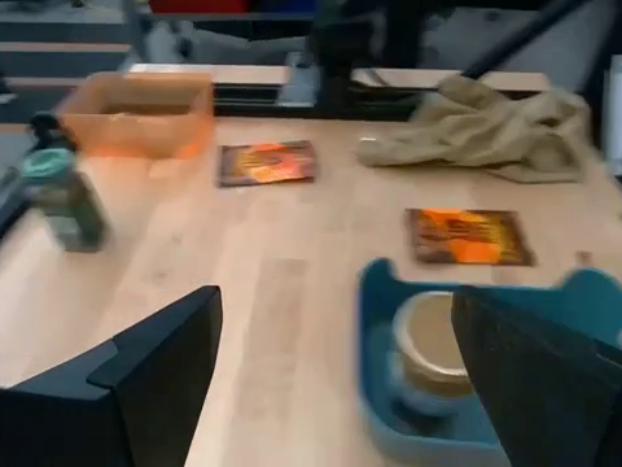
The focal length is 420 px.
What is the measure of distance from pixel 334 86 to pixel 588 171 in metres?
0.356

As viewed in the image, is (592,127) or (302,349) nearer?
(302,349)

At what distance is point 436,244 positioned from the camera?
44.5 cm

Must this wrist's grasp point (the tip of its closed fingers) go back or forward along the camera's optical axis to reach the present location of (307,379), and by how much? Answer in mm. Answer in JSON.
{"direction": "forward", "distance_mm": 240}

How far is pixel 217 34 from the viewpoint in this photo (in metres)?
2.999

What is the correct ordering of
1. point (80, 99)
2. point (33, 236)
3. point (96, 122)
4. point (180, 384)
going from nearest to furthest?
point (180, 384)
point (33, 236)
point (96, 122)
point (80, 99)

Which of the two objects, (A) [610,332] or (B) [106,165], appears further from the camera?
(B) [106,165]

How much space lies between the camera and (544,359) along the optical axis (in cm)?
7.3

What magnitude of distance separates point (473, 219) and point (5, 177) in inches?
86.32

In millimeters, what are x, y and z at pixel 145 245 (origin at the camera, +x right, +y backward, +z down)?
(-183, -458, 14)

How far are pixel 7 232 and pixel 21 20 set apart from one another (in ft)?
12.978

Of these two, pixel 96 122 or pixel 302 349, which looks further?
pixel 96 122

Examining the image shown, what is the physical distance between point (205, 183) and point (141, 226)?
99 millimetres

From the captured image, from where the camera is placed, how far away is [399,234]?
0.471 metres

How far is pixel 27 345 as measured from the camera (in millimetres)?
370

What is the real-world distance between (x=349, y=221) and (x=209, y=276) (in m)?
0.169

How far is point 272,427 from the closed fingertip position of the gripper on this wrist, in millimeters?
252

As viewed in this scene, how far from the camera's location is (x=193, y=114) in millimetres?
537

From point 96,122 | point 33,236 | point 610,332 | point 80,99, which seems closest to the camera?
point 610,332

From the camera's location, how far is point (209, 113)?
604mm

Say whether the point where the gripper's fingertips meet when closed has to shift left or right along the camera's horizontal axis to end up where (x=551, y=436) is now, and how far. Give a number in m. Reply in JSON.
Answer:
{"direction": "right", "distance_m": 0.035}

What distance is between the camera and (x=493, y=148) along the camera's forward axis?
53.3 centimetres

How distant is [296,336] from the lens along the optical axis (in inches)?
14.94

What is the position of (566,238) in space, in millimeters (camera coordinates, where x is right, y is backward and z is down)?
(279, -466, 5)

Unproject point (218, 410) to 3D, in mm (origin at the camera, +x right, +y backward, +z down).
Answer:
(-74, -331, 141)

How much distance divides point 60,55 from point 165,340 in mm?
3531

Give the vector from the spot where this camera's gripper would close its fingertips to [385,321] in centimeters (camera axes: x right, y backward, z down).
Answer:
(6.0, -26.5, 5.7)
